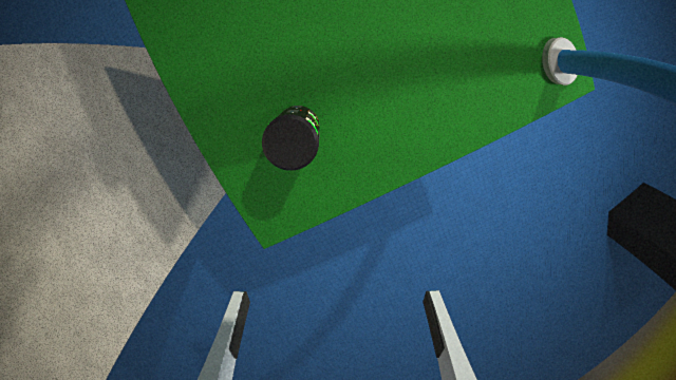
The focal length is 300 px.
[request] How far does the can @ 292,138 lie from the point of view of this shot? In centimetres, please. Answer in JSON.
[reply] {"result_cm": 32.5}
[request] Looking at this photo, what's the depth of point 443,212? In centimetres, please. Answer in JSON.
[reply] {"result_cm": 136.6}
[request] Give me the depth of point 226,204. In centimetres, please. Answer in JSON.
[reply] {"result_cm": 129.0}
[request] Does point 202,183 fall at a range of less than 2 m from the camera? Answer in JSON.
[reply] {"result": true}
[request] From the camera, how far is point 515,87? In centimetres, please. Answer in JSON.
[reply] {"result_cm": 42.9}
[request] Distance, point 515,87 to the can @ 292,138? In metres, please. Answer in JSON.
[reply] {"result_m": 0.395}
